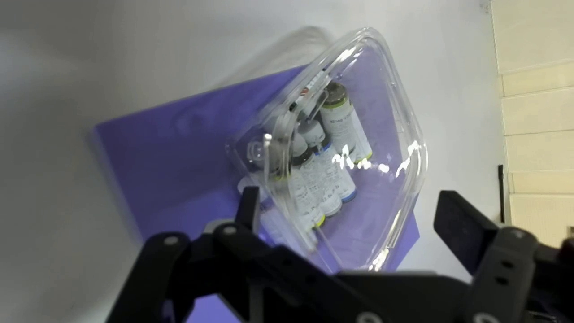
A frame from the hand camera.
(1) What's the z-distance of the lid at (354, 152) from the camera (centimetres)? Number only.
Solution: 30.9
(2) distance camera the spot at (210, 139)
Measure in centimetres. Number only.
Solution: 22.3
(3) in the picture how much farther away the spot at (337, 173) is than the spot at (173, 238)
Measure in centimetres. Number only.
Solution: 17.7
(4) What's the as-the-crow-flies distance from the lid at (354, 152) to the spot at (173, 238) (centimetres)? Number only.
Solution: 22.8
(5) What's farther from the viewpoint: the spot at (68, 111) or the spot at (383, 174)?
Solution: spot at (383, 174)
